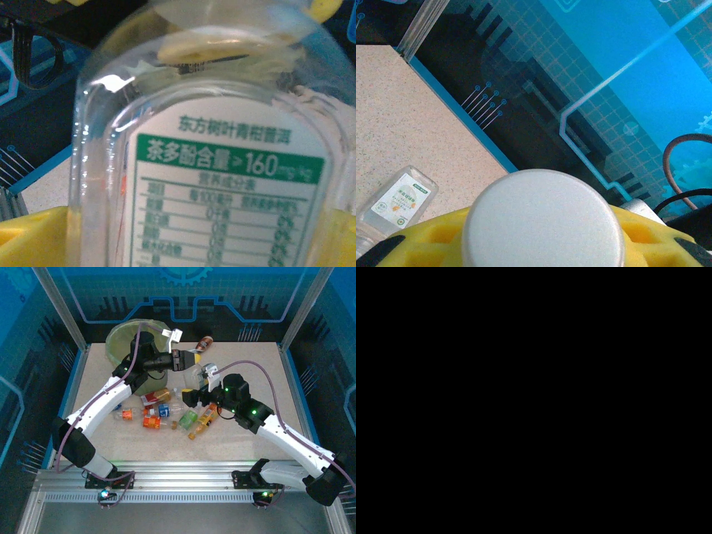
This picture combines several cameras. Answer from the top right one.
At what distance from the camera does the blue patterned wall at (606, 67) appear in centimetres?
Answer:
58.0 cm or so.
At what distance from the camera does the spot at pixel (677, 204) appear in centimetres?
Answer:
64.9 cm or so.
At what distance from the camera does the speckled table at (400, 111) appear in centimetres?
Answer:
54.3 cm or so.
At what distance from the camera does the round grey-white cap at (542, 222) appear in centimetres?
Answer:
5.1 cm or so.
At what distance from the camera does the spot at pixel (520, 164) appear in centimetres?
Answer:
76.7 cm or so.
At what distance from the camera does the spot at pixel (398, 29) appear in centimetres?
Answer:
63.9 cm or so.
